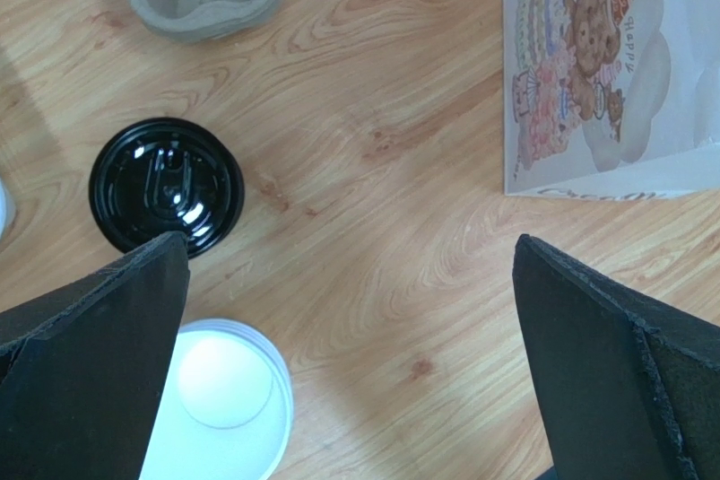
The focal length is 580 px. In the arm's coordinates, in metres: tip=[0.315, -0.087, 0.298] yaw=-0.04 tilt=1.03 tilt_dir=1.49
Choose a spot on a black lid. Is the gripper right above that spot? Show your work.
Black lid: pixel (167, 184)
Spot straight below the gripper: (328, 262)
Error right in the image ≈ -0.102 m
Error up in the image ≈ 0.046 m
Image right, in the arm's axes = (cos(yaw), sin(yaw)) = (cos(-0.04), sin(-0.04)) = (0.999, -0.040)
Image up, in the arm's axes = (-sin(yaw), cos(yaw)) = (0.040, 0.999)
Move = error right × image right + error up × image up = -0.102 × (0.999, -0.040) + 0.046 × (0.040, 0.999) = (-0.100, 0.050) m
Goal = tip + move = (0.315, -0.087) + (-0.100, 0.050) = (0.215, -0.037) m
Distance to move = √((-0.100)² + 0.050²) = 0.112 m
Lined up (within 0.02 m)? 0.112 ≥ 0.02, so no
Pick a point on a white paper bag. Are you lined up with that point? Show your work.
White paper bag: pixel (677, 96)
Spot straight below the gripper: (328, 262)
Error right in the image ≈ 0.133 m
Error up in the image ≈ 0.064 m
Image right, in the arm's axes = (cos(yaw), sin(yaw)) = (cos(-0.04), sin(-0.04)) = (0.999, -0.040)
Image up, in the arm's axes = (-sin(yaw), cos(yaw)) = (0.040, 0.999)
Move = error right × image right + error up × image up = 0.133 × (0.999, -0.040) + 0.064 × (0.040, 0.999) = (0.135, 0.059) m
Goal = tip + move = (0.315, -0.087) + (0.135, 0.059) = (0.450, -0.028) m
Distance to move = √(0.135² + 0.059²) = 0.147 m
Lined up (within 0.02 m)? 0.147 ≥ 0.02, so no
